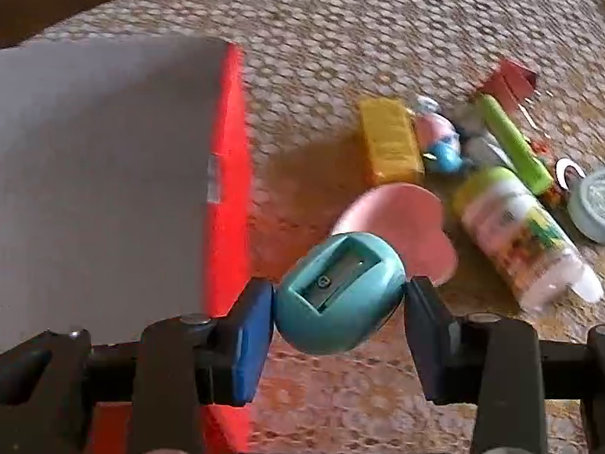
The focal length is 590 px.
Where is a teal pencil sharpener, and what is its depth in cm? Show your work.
Pixel: (338, 296)
Edges: (290, 344), (389, 245)
Size in pixels = √((389 - 290)² + (344 - 245)²) = 140 px
True size ≈ 3.6 cm
Distance from the camera = focal length × true size / size in pixels = 590 × 3.6 / 140 = 15.2 cm
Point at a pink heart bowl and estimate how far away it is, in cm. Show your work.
Pixel: (414, 225)
Edges: (355, 200), (455, 250)
Size in pixels = √((455 - 355)² + (250 - 200)²) = 112 px
True size ≈ 6.6 cm
Distance from the camera = focal length × true size / size in pixels = 590 × 6.6 / 112 = 34.8 cm
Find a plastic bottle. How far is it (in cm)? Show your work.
Pixel: (523, 249)
Edges: (494, 267), (554, 221)
Size in pixels = √((554 - 494)² + (267 - 221)²) = 76 px
True size ≈ 4.2 cm
Distance from the camera = focal length × true size / size in pixels = 590 × 4.2 / 76 = 32.6 cm
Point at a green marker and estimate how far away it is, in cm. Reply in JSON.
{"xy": [512, 143], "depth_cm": 38.1}
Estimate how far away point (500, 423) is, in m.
0.070
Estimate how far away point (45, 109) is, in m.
0.336
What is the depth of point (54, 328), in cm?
29.4
